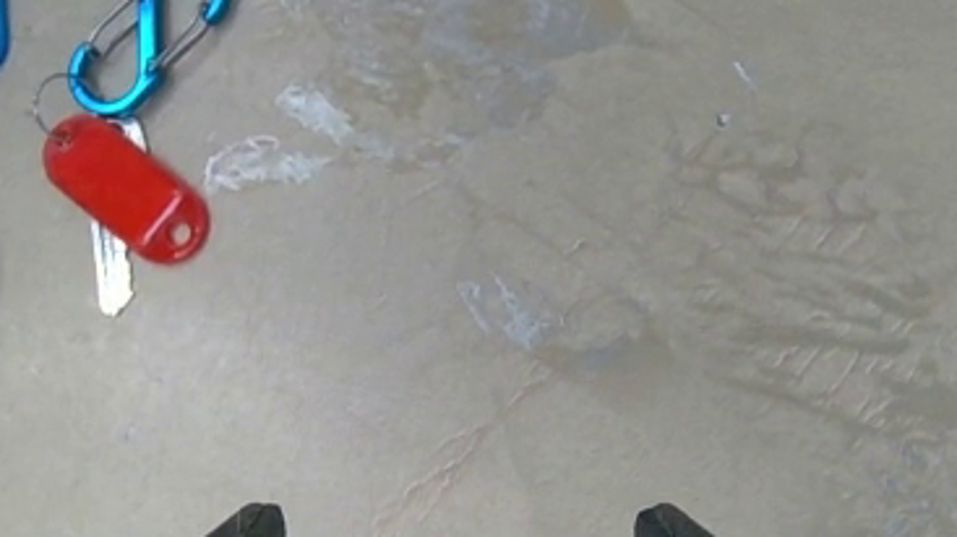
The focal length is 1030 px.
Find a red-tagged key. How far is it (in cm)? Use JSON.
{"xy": [131, 196], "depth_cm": 26.5}
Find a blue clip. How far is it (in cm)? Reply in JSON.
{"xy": [155, 61], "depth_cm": 26.3}
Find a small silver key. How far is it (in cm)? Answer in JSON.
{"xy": [116, 277], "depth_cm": 26.9}
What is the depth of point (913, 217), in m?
0.250
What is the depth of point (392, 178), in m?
0.263
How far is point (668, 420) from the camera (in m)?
0.254
